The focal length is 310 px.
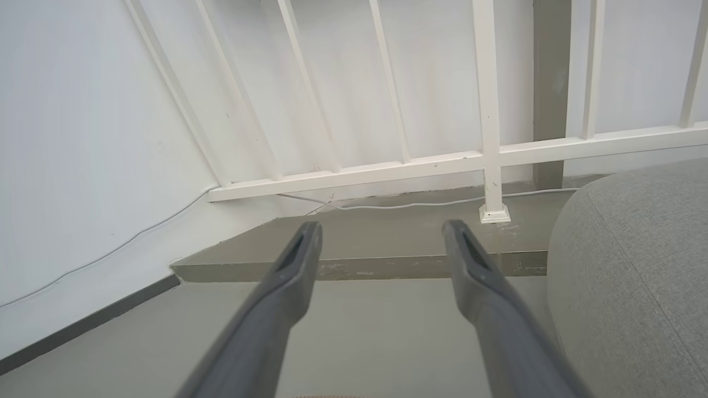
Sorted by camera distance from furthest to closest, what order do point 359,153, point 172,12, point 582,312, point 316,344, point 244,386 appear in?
point 359,153 → point 172,12 → point 316,344 → point 582,312 → point 244,386

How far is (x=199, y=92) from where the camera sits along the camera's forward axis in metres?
0.899

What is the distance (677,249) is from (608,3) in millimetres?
678

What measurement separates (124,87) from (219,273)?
57.3cm

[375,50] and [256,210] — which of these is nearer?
[375,50]

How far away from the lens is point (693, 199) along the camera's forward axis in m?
0.278

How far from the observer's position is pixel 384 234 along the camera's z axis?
2.775 ft

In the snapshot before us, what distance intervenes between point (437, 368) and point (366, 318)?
7.83 inches

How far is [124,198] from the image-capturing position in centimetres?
90.1

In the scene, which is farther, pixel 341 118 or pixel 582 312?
pixel 341 118

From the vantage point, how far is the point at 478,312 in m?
0.080

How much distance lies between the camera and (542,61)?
2.362ft

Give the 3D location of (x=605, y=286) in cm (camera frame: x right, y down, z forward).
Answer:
(25.1, 8.7, 28.7)

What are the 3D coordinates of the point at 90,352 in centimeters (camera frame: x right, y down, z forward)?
(-73.7, 42.9, 85.9)

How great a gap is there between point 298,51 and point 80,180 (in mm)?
684

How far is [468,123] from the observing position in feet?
2.982

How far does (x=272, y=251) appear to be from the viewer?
931mm

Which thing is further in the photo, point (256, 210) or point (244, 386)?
point (256, 210)

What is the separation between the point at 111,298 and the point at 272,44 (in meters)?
0.925

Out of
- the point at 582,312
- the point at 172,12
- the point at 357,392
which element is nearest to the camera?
the point at 582,312

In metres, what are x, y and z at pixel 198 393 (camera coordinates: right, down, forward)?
(-0.029, 0.036, 0.057)

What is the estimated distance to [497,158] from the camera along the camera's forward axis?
27.18 inches

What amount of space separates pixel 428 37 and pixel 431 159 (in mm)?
353
